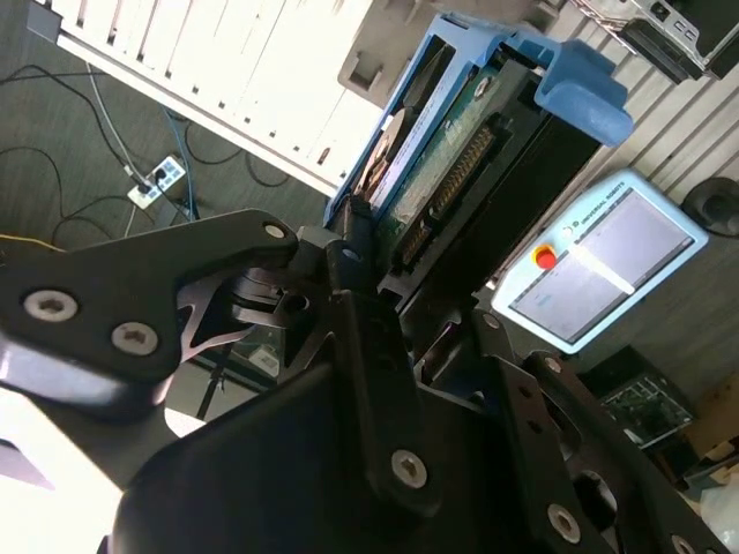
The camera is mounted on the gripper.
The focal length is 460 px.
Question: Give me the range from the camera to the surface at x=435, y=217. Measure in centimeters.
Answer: Around 11.9 cm.

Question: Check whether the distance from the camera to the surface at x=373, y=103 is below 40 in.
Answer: Yes.

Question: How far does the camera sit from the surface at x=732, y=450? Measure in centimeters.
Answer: Roughly 194.6 cm.

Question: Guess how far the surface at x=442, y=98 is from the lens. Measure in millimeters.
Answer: Somewhere near 141 mm.

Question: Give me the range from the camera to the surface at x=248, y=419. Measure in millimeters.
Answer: Depth: 68 mm.

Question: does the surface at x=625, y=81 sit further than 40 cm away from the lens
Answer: Yes.

